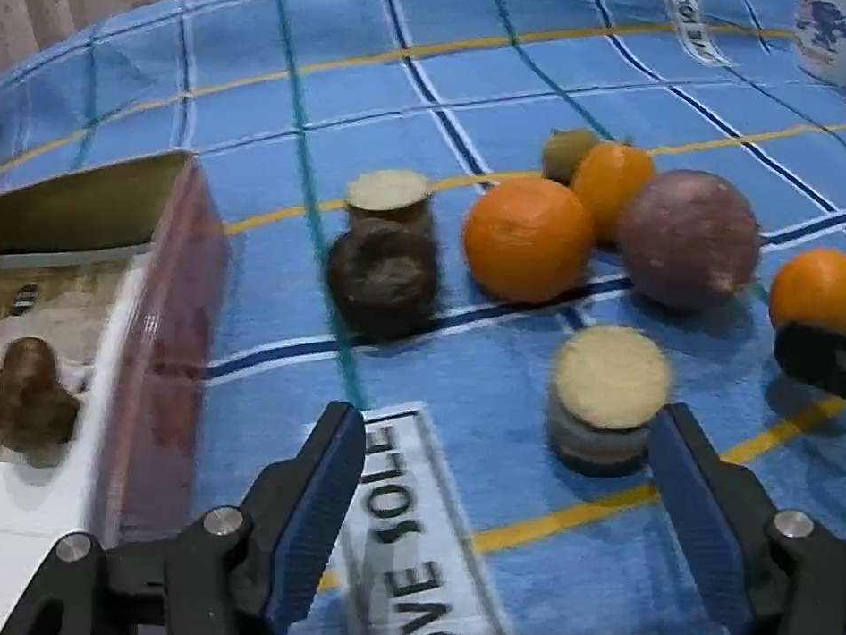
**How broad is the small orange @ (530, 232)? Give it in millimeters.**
Around 43mm.

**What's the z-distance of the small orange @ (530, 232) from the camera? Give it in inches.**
Around 7.0in.

